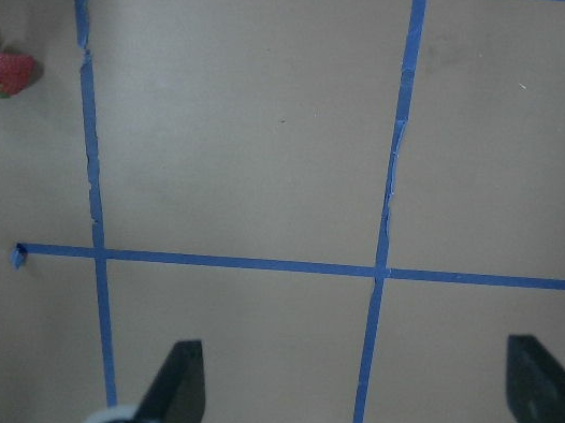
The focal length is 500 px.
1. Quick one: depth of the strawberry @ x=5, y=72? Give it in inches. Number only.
13.9
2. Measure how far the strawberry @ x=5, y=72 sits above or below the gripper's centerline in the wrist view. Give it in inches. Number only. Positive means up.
4.2
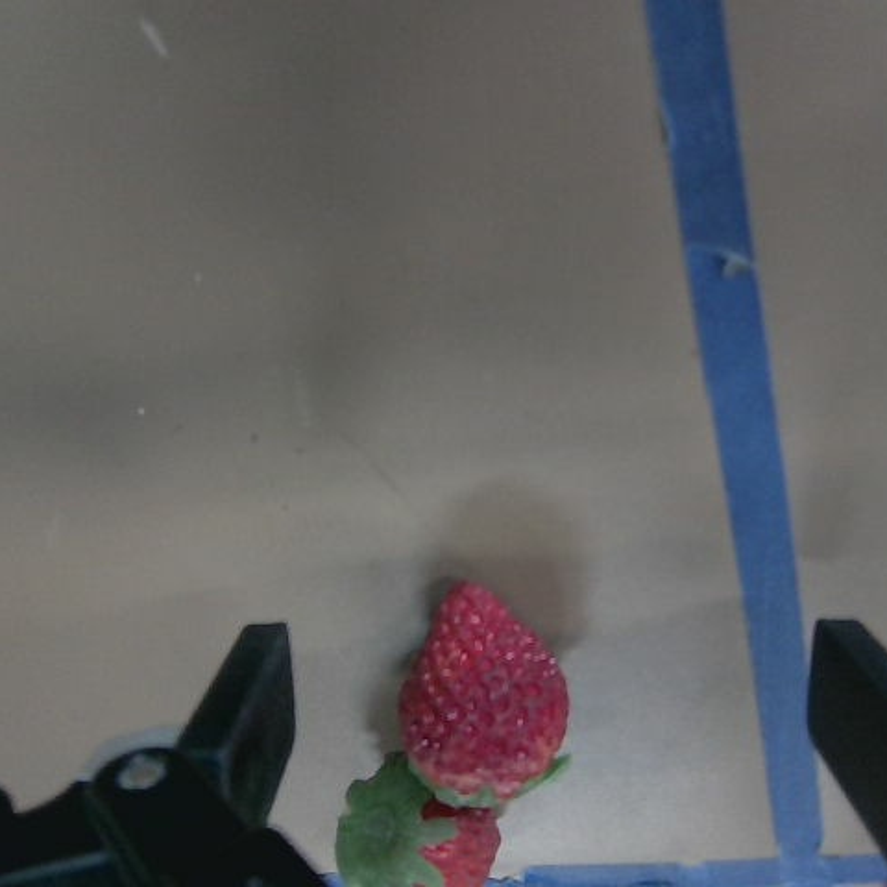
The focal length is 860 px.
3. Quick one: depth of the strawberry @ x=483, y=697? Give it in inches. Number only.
5.8
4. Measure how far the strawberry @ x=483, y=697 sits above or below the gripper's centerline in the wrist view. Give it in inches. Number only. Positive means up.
-0.1
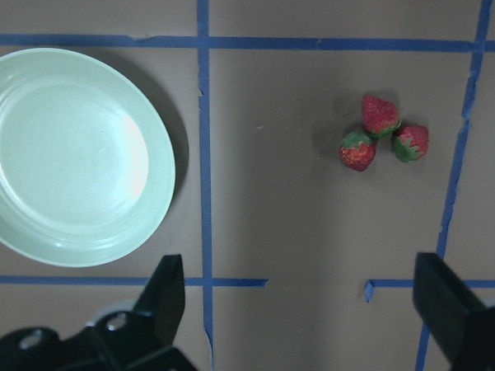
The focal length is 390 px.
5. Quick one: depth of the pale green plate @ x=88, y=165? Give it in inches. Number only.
14.1
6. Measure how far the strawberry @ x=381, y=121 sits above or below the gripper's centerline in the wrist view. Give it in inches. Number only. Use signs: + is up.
1.8
